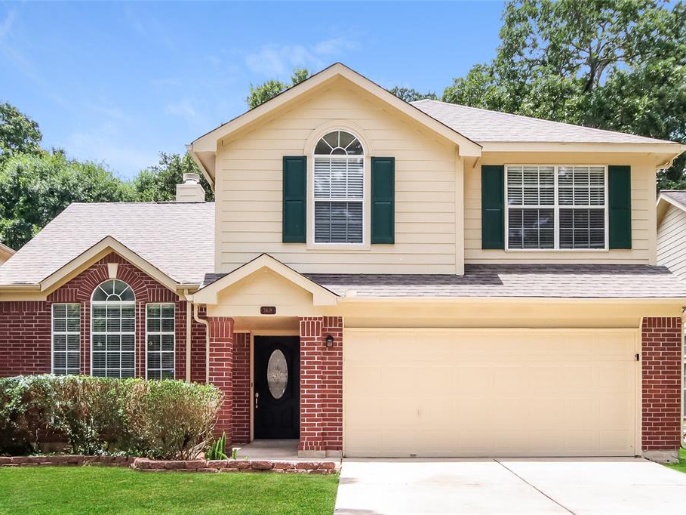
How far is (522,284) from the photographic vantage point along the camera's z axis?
13.9m

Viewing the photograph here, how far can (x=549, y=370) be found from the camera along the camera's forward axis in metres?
13.7

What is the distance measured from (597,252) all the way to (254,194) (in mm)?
6407

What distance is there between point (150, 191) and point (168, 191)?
0.98 m

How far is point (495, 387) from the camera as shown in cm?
1368

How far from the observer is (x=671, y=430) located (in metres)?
13.5

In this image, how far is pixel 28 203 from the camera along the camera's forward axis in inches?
1301

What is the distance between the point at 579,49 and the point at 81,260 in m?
26.1

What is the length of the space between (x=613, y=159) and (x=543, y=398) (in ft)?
15.3

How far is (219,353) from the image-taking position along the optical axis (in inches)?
521

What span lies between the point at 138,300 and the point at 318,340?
13.4 feet

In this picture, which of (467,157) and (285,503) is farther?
(467,157)

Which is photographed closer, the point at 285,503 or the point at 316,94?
the point at 285,503

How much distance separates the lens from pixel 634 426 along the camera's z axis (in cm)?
1359

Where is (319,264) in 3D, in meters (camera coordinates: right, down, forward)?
(-0.41, 0.13, 14.23)

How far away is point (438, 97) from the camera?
122 feet

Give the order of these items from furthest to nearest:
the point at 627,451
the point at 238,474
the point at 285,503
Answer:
the point at 627,451 → the point at 238,474 → the point at 285,503

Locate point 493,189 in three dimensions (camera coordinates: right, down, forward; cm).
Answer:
(281, -126, 1495)

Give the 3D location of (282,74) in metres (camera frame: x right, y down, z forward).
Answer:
(-2.62, -7.95, 34.93)

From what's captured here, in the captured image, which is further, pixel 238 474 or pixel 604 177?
pixel 604 177

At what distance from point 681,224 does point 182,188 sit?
12.8 meters

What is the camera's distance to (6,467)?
11.9m

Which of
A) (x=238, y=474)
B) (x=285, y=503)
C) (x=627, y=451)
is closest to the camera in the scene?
(x=285, y=503)
